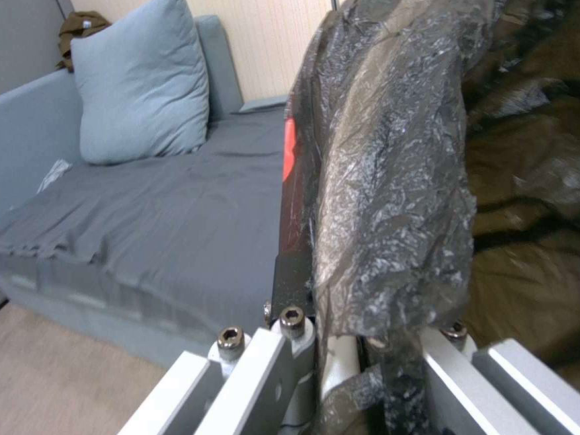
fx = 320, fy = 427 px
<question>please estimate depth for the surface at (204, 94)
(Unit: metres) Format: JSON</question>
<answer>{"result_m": 1.092}</answer>
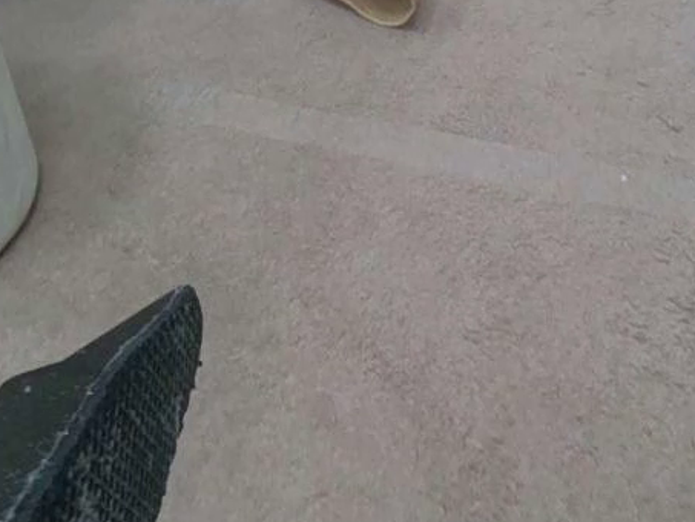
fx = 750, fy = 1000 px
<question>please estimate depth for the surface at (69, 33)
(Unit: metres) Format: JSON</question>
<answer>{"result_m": 0.936}</answer>
